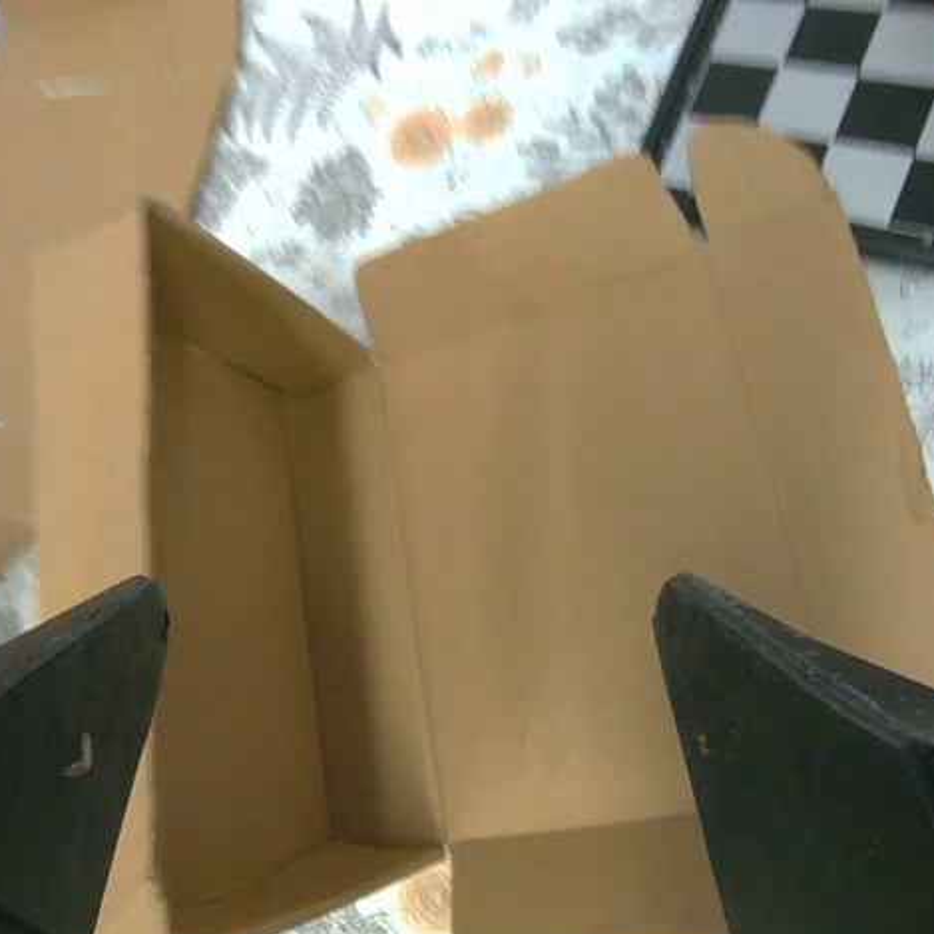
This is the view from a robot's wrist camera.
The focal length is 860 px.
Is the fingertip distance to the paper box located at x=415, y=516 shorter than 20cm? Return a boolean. False
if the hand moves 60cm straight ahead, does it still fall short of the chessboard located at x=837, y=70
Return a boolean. False
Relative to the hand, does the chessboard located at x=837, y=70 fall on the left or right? right
